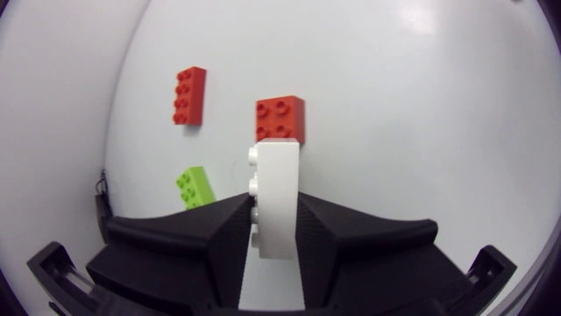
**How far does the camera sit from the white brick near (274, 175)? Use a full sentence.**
The white brick near (274, 175) lies at roughly 99 mm from the camera.

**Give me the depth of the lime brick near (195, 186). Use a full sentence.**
By my estimate, the lime brick near (195, 186) is 187 mm from the camera.

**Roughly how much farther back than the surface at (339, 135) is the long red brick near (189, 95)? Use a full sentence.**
Taking the surface at (339, 135) as the reference, the long red brick near (189, 95) is farther away by 63 mm.

